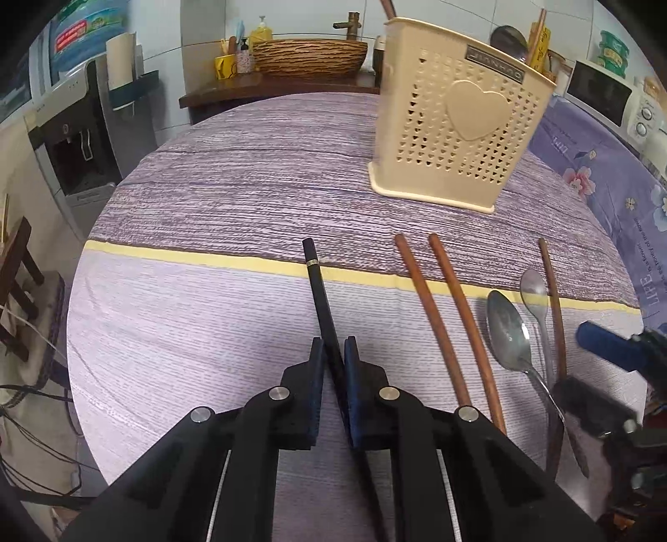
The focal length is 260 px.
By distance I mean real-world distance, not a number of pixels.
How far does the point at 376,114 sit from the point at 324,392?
42.9 cm

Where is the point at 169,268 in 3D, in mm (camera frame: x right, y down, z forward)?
(-115, -8, 153)

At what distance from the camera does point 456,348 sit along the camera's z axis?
0.134 meters

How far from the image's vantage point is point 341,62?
554 mm

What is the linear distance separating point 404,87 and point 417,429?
0.192 m

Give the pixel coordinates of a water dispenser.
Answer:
(75, 150)

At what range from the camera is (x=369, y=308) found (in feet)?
0.483

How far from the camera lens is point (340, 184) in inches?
8.67

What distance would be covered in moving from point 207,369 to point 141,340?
5.2 cm

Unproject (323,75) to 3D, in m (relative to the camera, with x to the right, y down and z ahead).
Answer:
(-0.031, -0.611, 0.586)

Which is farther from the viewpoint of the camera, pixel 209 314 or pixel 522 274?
pixel 522 274

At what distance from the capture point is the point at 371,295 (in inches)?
6.01

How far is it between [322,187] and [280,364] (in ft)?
0.509

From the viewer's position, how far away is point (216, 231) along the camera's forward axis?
17.6 centimetres

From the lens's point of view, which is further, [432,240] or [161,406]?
[432,240]

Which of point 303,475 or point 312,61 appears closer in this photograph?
point 303,475

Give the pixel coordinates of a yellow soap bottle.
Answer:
(261,33)

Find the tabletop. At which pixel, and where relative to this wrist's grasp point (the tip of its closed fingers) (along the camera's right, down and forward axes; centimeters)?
(249, 175), offset (-8.0, -13.4, 9.1)

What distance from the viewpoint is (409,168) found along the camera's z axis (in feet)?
0.635

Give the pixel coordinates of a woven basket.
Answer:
(309, 58)

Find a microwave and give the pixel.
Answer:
[600,94]

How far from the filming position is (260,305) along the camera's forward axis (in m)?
0.143
